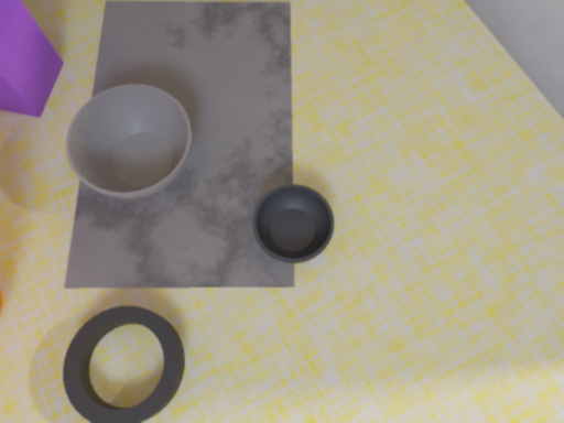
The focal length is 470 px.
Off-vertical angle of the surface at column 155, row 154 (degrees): 90
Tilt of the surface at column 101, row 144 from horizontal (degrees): 53
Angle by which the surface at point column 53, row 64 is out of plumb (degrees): 0
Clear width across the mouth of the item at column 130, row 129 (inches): 5
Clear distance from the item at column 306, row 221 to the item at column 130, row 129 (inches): 3
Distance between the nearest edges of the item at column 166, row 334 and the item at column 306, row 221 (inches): 4
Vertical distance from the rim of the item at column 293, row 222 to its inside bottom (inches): 1
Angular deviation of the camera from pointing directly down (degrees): 19
